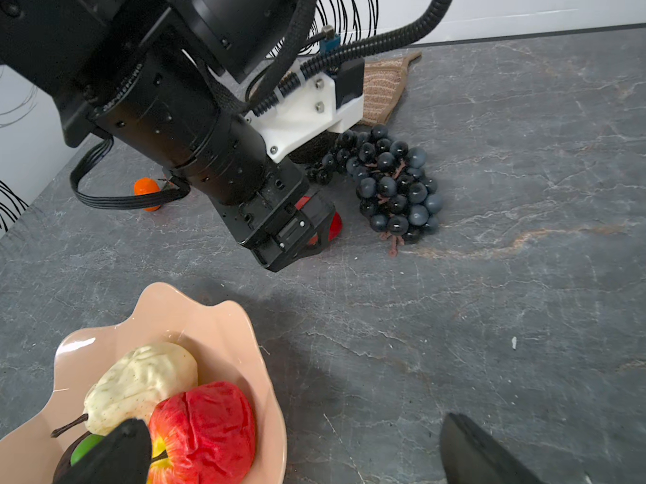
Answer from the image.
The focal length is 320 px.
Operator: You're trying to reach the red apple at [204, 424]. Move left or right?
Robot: Left
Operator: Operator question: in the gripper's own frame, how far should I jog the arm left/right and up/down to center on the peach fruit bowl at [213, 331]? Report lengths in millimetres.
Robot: Left: 69 mm and down: 101 mm
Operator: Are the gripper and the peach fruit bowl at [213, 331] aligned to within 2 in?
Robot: Nope
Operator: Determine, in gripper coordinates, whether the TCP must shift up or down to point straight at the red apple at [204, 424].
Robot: Down
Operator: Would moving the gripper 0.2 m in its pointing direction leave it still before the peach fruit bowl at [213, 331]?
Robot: Nope
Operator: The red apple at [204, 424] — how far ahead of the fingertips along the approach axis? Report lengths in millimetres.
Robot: Around 73 mm
